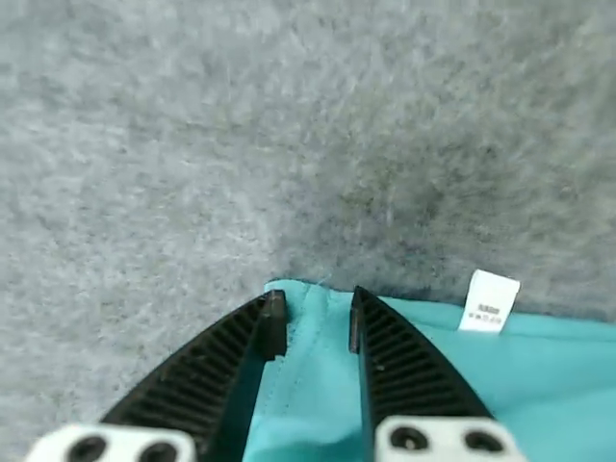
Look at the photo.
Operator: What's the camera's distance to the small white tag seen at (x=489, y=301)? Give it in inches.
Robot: 5.3 inches
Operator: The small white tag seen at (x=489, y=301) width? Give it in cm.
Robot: 1.4 centimetres
